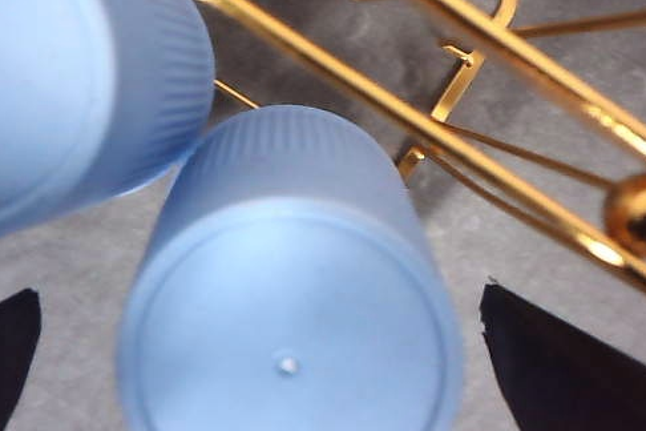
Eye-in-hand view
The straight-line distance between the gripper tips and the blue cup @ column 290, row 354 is 28 mm.
